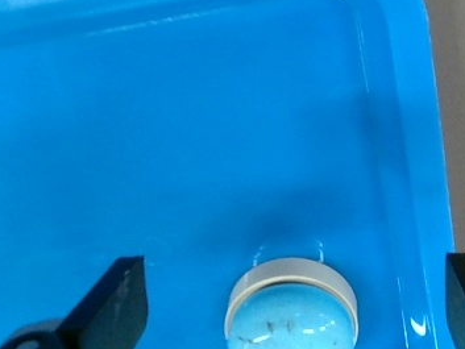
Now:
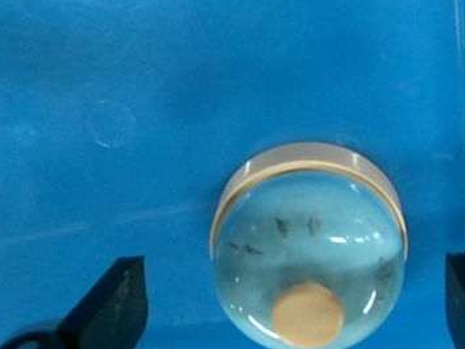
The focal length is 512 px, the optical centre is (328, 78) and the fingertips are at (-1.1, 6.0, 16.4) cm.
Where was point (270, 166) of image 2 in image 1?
[261, 280]
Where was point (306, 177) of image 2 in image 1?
[285, 288]
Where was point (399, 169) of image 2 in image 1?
[352, 272]
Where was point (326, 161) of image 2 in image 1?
[299, 275]
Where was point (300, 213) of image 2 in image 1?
[281, 317]
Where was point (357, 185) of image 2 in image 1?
[320, 290]
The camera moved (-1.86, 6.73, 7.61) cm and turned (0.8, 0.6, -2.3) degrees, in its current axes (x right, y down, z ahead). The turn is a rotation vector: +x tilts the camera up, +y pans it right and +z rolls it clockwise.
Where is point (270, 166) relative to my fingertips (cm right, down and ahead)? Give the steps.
In image 1: (261, 280)
Lens distortion: small
Corrected for the turn = (261, 280) rotated by (-0.8, -0.6, 2.3) degrees = (247, 286)
Disparity in y = 286 - 166 = 120 px
Pixels from centre = 286 - 78 = 208 px
Depth = (focal length * move down - pixels from centre * move ahead) / disparity = (512 * 6.73 - 208 * 7.61) / 120 = (3445.76 - 1582.88) / 120 = 1862.88 / 120 = 15.5 cm
Right of the camera = (x - centre x) * depth / focal length = (270 - 328) * 15.5 / 512 = -1.8 cm
Down from the camera = (y - centre y) * depth / focal length = (166 - 78) * 15.5 / 512 = 2.7 cm
Offset = (right, down, depth) - fingertips = (-1.8, 2.7, 15.5) - (-1.1, 6.0, 16.4) = (-0.7, -3.3, -0.9) cm
Between the fingers? no
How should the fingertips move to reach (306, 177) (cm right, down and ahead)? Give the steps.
In image 1: (285, 288)
Lens distortion: small
Corrected for the turn = (285, 288) rotated by (-0.8, -0.6, 2.3) degrees = (271, 295)
Disparity in y = 295 - 177 = 118 px
Pixels from centre = 295 - 78 = 217 px
Depth = (focal length * move down - pixels from centre * move ahead) / disparity = (512 * 6.73 - 217 * 7.61) / 118 = (3445.76 - 1651.37) / 118 = 1794.39 / 118 = 15.2 cm
Right of the camera = (x - centre x) * depth / focal length = (306 - 328) * 15.2 / 512 = -0.7 cm
Down from the camera = (y - centre y) * depth / focal length = (177 - 78) * 15.2 / 512 = 2.9 cm
Offset = (right, down, depth) - fingertips = (-0.7, 2.9, 15.2) - (-1.1, 6.0, 16.4) = (0.4, -3.1, -1.2) cm
Between the fingers? no
